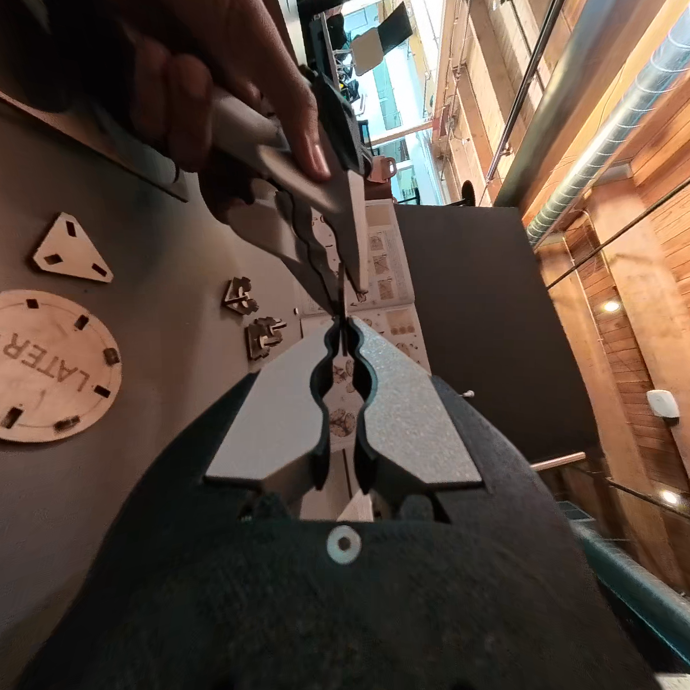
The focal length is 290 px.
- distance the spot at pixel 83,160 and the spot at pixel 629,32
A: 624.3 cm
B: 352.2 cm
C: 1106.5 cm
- B
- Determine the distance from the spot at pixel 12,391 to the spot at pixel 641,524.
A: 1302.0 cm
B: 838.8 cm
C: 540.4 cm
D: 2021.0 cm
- C
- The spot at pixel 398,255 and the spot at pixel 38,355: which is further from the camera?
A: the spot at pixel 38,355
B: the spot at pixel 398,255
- B
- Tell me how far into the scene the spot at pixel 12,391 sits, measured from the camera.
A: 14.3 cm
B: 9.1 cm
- B
